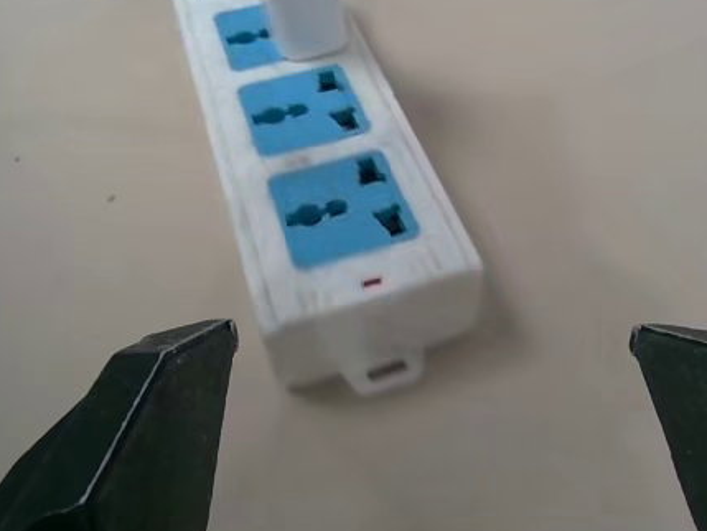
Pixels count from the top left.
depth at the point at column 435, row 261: 16cm.
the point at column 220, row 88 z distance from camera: 21cm.
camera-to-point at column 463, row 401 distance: 17cm.
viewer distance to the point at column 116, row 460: 6cm.
